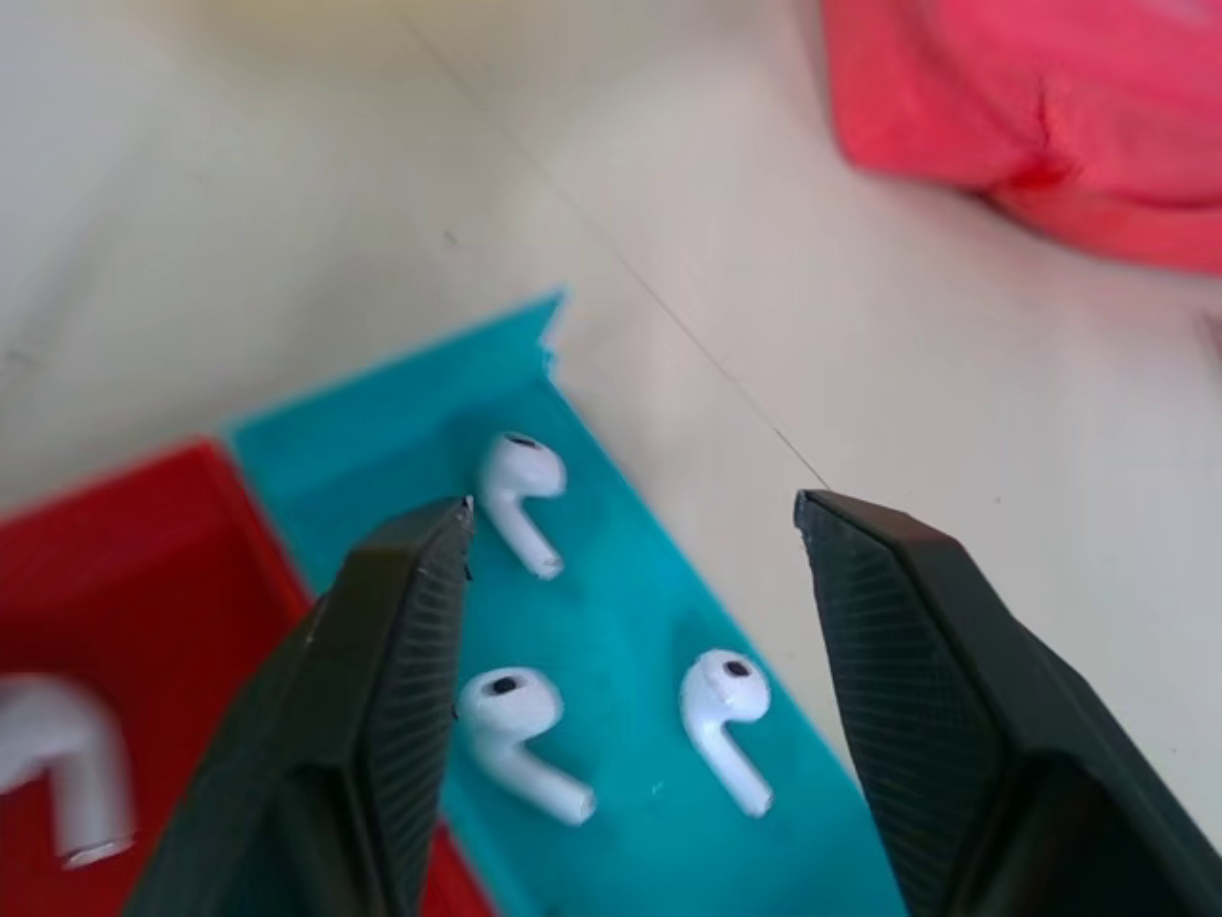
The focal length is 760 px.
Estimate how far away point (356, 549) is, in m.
0.079
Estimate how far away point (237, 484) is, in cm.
15.1
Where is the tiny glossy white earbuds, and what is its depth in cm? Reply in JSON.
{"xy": [726, 702], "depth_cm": 17.0}
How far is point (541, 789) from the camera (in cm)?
15.9
